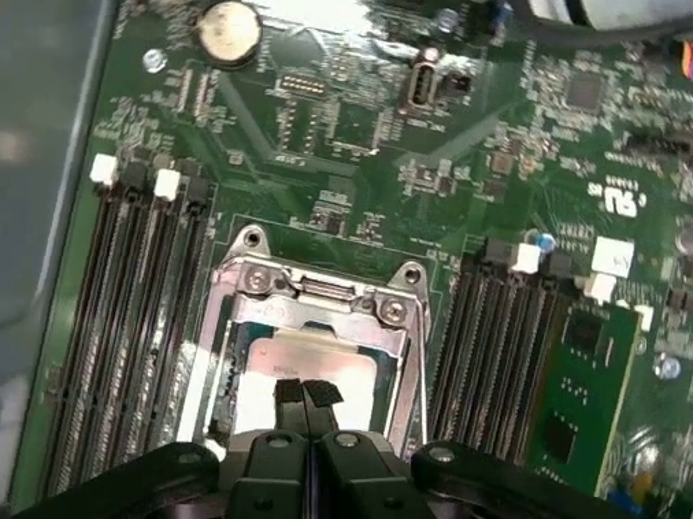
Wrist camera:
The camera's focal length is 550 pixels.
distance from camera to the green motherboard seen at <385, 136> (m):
0.19
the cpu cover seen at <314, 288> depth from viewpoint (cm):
18
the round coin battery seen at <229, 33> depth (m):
0.18
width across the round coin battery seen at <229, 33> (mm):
21
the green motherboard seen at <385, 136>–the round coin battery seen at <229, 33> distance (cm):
6
